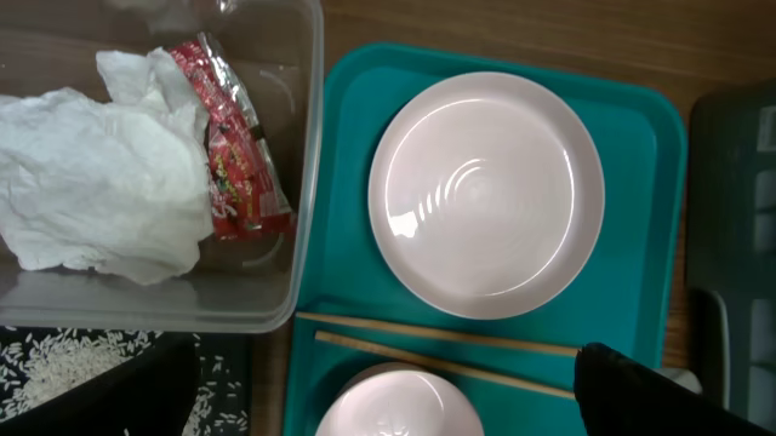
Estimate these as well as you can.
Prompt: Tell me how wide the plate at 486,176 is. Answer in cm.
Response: 19.0 centimetres

